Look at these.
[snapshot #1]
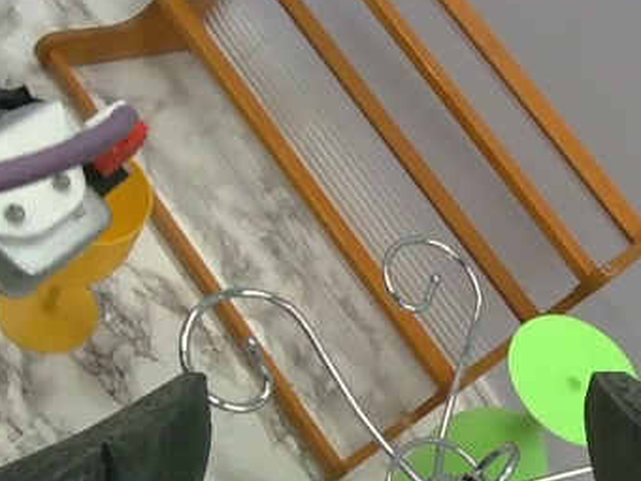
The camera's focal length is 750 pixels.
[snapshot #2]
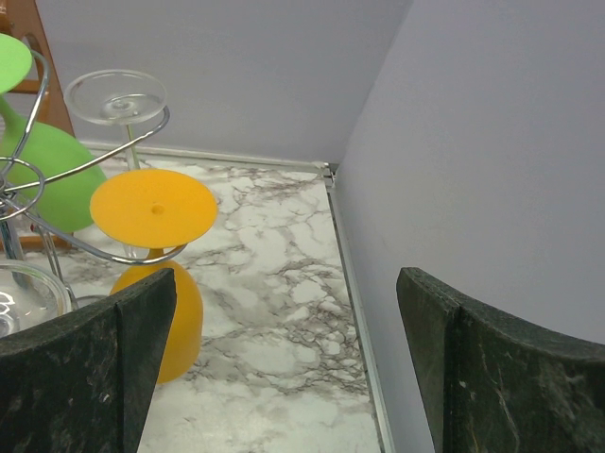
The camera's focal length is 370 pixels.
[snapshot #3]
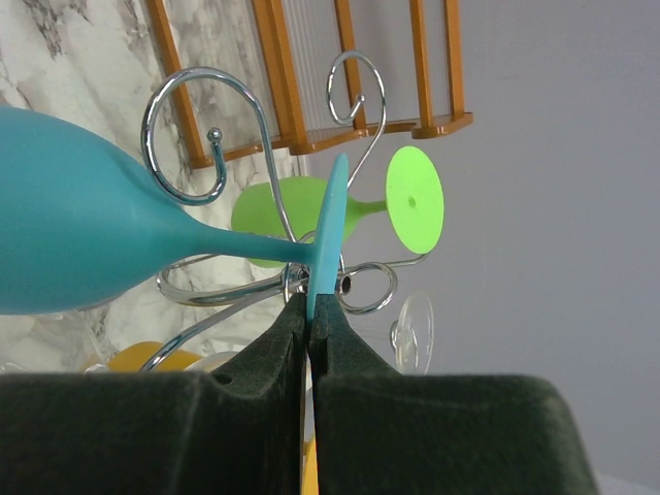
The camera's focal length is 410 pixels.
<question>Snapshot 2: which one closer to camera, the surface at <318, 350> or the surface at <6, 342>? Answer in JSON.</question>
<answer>{"result": "surface at <6, 342>"}</answer>
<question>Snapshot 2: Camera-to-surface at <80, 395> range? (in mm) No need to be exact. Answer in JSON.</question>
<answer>{"result_mm": 83}</answer>
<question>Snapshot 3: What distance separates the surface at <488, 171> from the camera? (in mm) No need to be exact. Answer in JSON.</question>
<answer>{"result_mm": 545}</answer>
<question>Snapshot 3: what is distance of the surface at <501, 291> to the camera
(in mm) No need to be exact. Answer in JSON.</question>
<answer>{"result_mm": 580}</answer>
